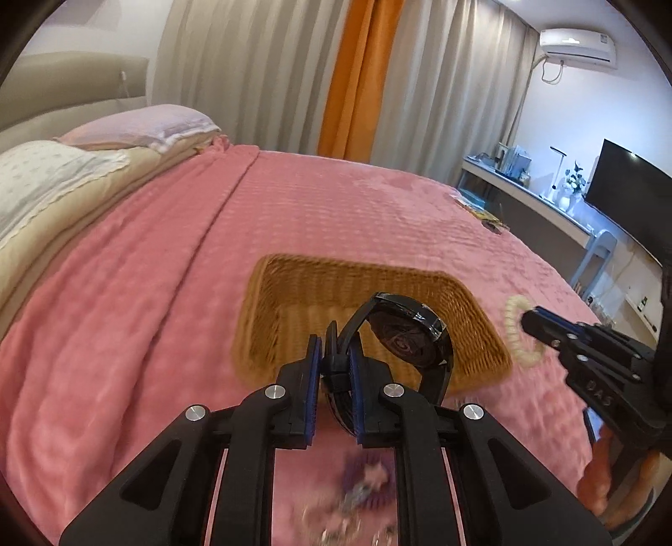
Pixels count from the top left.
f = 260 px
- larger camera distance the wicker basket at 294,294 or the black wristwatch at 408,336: the wicker basket
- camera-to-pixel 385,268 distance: 34cm
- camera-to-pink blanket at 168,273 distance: 30cm
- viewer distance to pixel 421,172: 197cm
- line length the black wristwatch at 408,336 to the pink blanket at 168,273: 32cm
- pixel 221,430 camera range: 6cm
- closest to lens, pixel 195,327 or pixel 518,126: pixel 195,327
